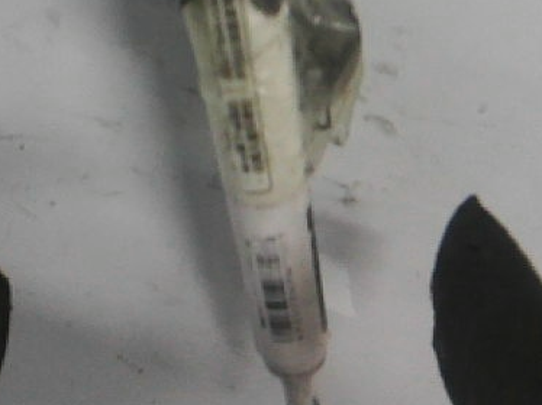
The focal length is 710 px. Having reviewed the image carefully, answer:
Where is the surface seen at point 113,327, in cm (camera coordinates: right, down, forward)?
(-3.8, 3.0, 17.4)

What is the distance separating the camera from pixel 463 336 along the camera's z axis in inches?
4.18

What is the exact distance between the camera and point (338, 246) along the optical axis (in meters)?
0.16

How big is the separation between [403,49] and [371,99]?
11mm

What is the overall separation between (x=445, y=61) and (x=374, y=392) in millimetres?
86

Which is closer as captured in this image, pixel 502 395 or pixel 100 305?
pixel 502 395

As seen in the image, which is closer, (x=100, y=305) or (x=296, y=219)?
(x=296, y=219)

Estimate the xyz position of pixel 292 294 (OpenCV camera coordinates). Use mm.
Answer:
(4, 16, 132)

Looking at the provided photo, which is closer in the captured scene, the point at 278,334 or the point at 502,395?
the point at 502,395

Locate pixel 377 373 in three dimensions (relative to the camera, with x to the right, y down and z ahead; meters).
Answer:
(0.025, 0.040, 0.177)

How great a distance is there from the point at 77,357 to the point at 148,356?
0.060ft

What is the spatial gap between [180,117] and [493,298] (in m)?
0.07

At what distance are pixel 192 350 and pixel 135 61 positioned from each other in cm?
7.6

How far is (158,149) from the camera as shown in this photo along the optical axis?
14.6 centimetres

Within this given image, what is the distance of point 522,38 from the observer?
5.09 inches

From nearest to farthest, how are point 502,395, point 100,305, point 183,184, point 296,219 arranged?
1. point 502,395
2. point 296,219
3. point 183,184
4. point 100,305

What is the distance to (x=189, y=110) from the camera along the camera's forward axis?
0.461 feet

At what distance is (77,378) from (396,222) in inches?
3.60

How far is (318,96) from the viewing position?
12.6cm

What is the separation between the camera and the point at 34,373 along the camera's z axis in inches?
7.28

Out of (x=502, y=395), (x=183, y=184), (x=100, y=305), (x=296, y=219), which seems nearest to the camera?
(x=502, y=395)

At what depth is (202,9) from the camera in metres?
0.10

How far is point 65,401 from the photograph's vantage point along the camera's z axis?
19.0 centimetres
